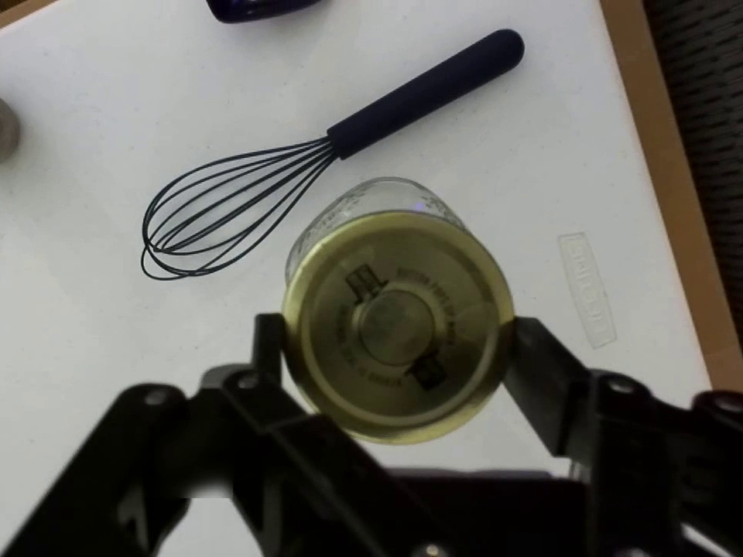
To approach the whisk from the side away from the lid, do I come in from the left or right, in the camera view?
Left
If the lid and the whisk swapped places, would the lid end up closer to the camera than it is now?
No
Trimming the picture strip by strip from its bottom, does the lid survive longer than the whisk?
No
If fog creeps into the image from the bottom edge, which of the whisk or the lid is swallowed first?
The lid
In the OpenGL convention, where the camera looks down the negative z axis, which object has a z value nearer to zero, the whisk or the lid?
The lid
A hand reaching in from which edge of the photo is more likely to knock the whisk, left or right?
Left
